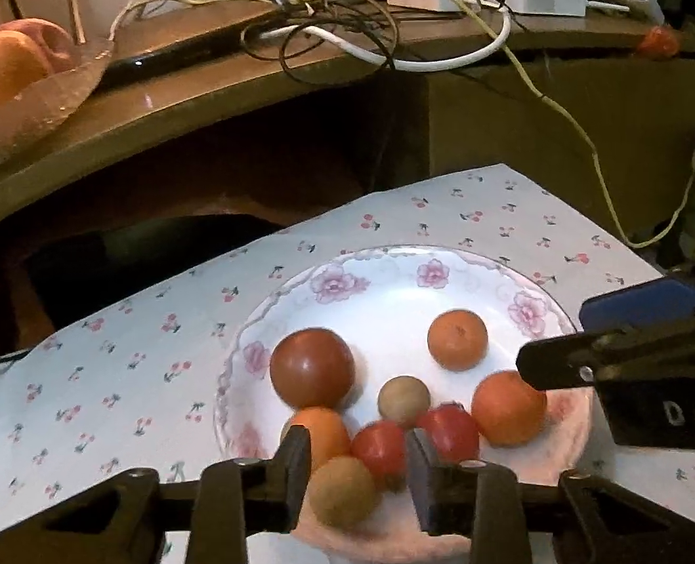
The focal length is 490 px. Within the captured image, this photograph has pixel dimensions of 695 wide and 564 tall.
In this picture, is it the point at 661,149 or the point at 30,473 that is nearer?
the point at 30,473

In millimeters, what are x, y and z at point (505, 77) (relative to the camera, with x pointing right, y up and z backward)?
(131, 174, -372)

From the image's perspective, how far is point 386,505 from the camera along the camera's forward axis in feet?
0.647

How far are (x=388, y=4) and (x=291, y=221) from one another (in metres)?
0.375

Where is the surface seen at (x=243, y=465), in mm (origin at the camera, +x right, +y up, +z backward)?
(-24, -41, -103)

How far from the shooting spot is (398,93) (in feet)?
1.297

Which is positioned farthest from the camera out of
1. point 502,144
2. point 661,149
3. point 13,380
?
point 661,149

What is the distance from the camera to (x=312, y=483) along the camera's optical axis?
0.183m

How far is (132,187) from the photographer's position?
376mm

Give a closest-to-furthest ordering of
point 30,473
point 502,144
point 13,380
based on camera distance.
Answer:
point 30,473, point 13,380, point 502,144

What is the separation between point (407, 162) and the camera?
1.382ft

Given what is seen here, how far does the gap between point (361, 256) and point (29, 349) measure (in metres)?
0.258

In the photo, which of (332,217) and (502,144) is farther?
(502,144)

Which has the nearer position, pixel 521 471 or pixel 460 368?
pixel 521 471

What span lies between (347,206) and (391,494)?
231 mm

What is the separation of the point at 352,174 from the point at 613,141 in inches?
11.12

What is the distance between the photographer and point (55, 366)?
11.60 inches

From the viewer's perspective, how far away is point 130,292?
393 mm

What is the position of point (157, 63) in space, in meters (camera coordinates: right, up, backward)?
(-0.155, 0.182, -0.352)

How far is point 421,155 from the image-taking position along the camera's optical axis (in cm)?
40.5

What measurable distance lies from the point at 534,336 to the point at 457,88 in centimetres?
22.3

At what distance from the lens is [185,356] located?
0.291 metres

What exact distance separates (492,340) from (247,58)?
0.267 meters
